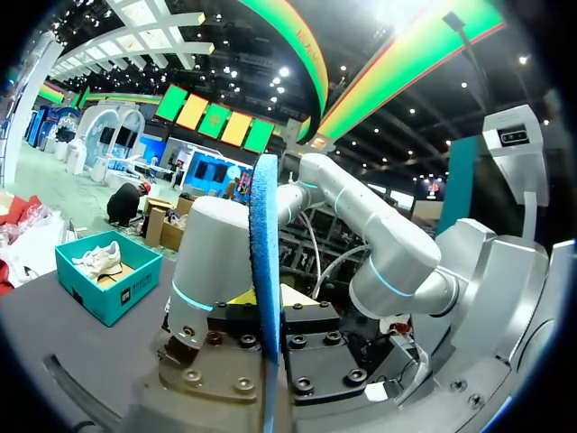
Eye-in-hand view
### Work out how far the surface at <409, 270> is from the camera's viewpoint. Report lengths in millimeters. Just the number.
252

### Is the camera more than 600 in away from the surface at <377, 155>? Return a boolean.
false

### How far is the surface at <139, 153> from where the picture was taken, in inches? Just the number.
181.9

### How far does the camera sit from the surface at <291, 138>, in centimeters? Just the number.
634.8

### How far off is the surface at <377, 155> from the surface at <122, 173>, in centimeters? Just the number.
860.6

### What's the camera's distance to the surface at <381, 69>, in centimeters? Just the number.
265.7

